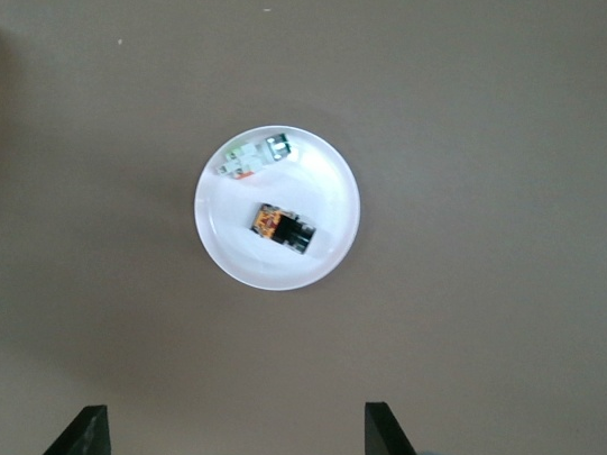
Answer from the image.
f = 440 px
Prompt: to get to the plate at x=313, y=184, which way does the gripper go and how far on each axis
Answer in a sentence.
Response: The plate at x=313, y=184 is 6.9 cm right, 9.8 cm up and 34.1 cm forward.

